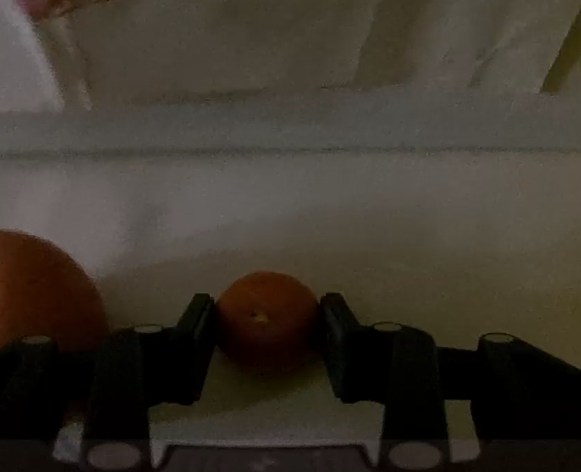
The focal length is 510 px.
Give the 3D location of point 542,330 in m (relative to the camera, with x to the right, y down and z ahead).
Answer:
(0.089, 0.035, 0.163)

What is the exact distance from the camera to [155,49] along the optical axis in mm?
160

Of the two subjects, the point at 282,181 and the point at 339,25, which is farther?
the point at 282,181

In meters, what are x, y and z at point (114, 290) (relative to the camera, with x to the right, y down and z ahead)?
(-0.066, 0.021, 0.183)

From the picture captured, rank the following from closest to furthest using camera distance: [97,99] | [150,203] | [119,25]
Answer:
[119,25]
[97,99]
[150,203]

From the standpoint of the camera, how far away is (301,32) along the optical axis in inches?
6.18

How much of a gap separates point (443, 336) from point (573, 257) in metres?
0.062

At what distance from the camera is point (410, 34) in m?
0.159

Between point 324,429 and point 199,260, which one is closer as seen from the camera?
point 324,429

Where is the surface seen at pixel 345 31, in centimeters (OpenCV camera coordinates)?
(1.8, -6.7, 15.7)

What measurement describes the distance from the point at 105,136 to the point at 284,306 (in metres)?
0.115

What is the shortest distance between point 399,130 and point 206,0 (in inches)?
3.68

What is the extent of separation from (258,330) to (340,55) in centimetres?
9.6

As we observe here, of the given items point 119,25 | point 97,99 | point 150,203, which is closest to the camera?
point 119,25

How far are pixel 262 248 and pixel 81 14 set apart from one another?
0.104 meters

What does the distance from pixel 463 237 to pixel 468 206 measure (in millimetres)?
14

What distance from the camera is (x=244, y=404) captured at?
0.528 ft

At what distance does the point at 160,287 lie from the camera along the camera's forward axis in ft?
0.600

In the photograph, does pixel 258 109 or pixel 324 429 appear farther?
pixel 258 109

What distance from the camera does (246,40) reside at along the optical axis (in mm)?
159

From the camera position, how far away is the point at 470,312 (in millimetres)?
170

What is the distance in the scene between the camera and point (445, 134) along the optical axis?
19.9 centimetres

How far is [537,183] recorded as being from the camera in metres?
0.191
